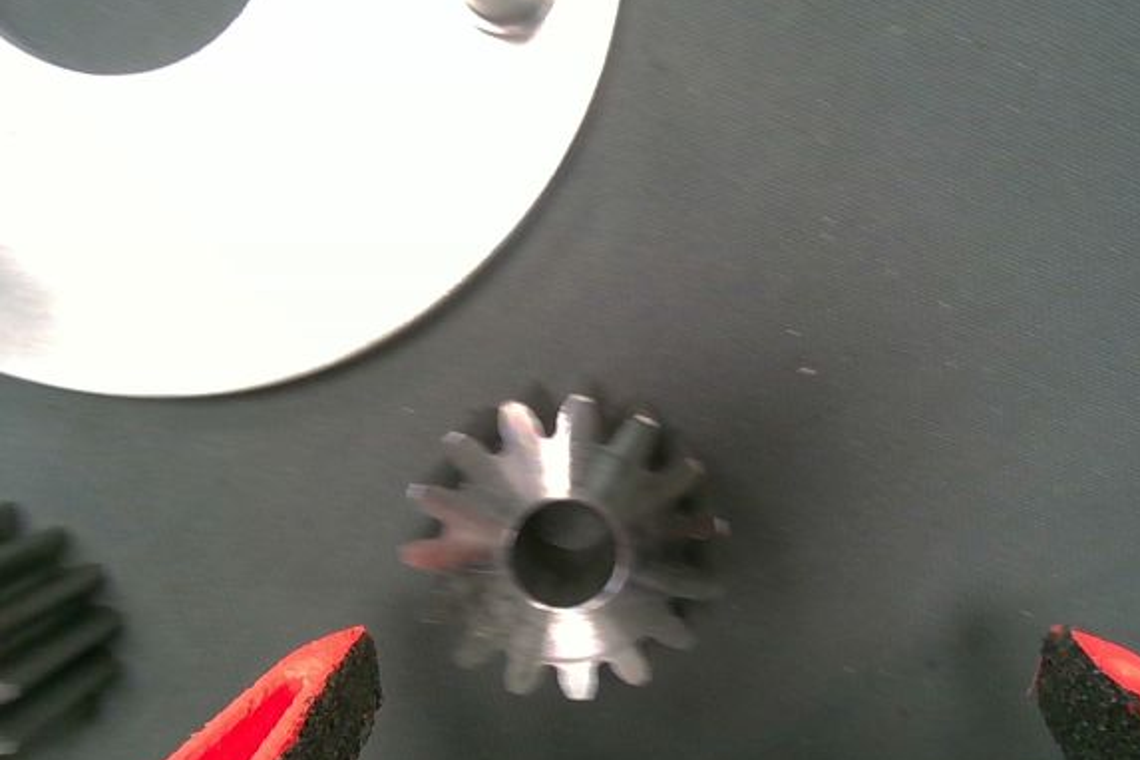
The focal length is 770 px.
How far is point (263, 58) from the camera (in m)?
0.102
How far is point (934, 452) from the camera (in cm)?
12.5
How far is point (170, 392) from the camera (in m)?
0.111
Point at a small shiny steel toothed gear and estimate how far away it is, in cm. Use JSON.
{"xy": [568, 544], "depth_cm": 12.6}
